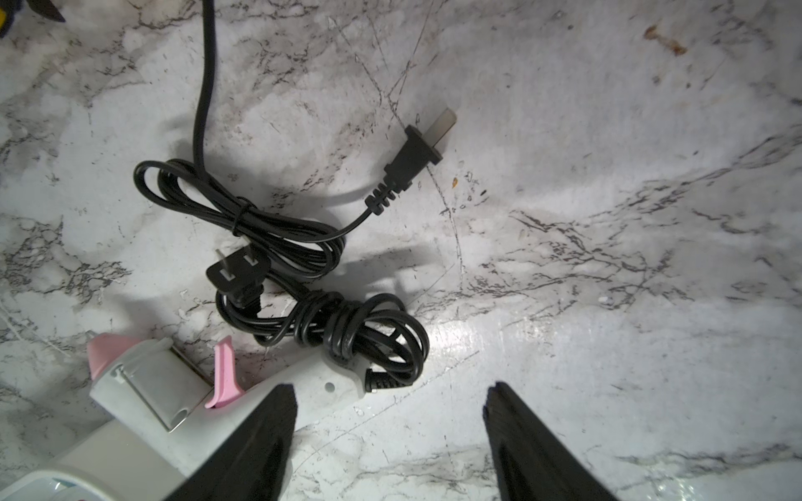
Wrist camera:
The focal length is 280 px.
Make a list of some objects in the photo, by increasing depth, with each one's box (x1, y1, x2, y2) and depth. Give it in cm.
white plastic container: [0, 420, 185, 501], 17.4 cm
black power cord: [134, 0, 456, 391], 17.4 cm

